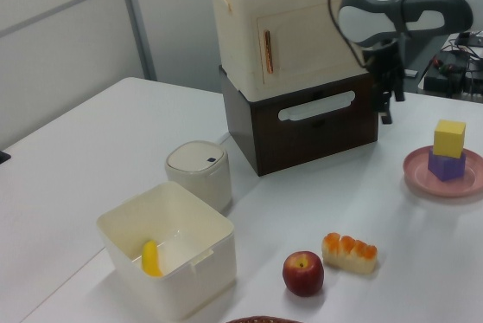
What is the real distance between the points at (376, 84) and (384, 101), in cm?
3.9
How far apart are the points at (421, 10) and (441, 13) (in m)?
0.032
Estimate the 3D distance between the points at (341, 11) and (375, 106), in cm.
25.1
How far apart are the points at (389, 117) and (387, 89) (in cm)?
5.8
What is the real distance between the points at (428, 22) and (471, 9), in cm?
6.6
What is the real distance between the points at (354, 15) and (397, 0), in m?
0.085
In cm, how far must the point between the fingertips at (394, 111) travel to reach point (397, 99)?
4.4
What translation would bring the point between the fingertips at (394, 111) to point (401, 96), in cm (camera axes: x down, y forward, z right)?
-3.4, 2.2, 2.0
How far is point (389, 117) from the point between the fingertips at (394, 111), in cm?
5.3
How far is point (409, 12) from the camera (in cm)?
80.0
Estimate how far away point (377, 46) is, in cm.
102.5
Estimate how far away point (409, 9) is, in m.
0.798
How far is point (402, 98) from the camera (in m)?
1.169
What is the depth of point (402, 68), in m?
1.147
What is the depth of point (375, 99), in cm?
106.3
